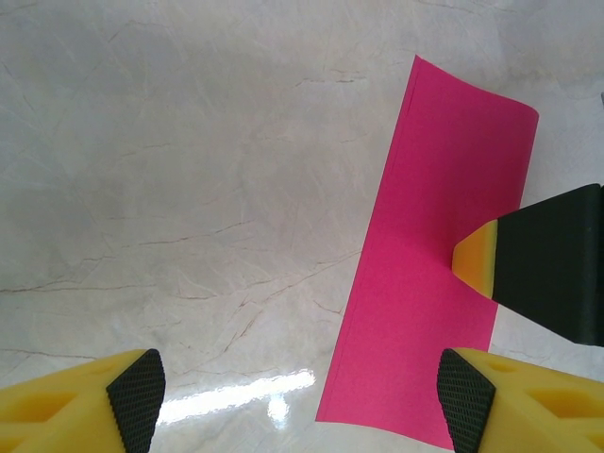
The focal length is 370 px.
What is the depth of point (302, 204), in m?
0.162
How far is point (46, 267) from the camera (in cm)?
11.6
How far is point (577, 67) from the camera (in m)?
0.279
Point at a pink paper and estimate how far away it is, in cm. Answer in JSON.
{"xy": [454, 176], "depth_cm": 21.1}
